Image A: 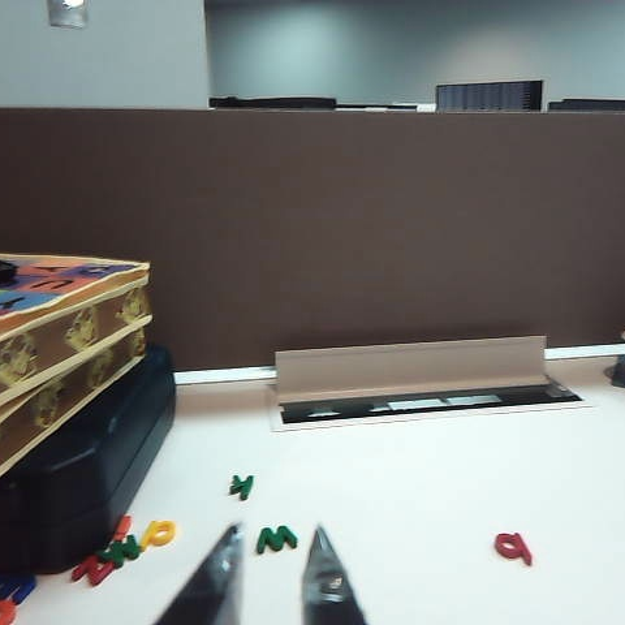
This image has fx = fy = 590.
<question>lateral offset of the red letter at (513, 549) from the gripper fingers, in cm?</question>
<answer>right: 14.8 centimeters</answer>
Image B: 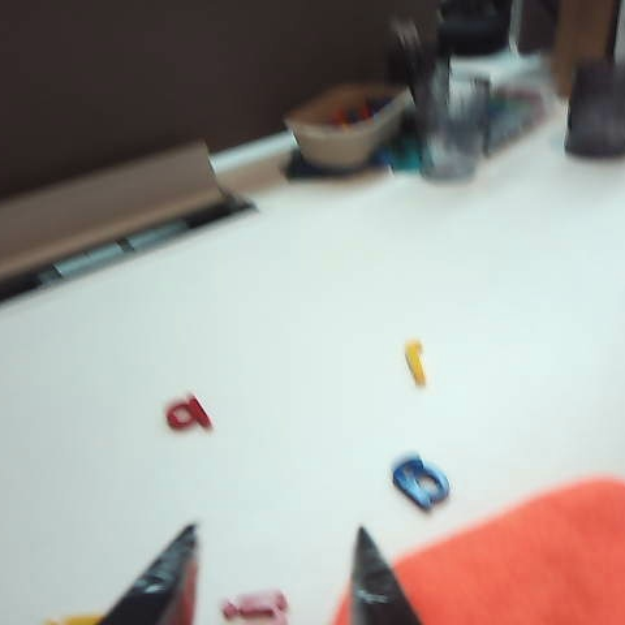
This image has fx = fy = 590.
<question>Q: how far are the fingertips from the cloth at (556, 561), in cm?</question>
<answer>20.4 centimeters</answer>
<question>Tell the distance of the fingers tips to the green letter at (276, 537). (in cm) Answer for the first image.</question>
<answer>40.6 centimeters</answer>
